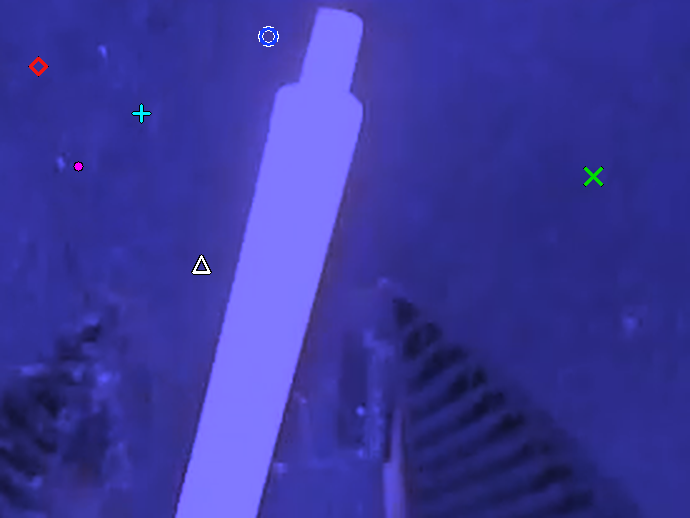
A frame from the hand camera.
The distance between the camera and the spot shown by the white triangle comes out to 6 inches.
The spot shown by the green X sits 6 inches from the camera.
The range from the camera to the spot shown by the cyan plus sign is 6 inches.
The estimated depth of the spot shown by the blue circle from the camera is 6 inches.
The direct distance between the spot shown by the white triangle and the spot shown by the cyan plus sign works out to 1 inch.
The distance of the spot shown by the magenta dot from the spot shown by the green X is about 3 inches.
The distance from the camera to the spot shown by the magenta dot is 6 inches.
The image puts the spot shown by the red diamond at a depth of 5 inches.
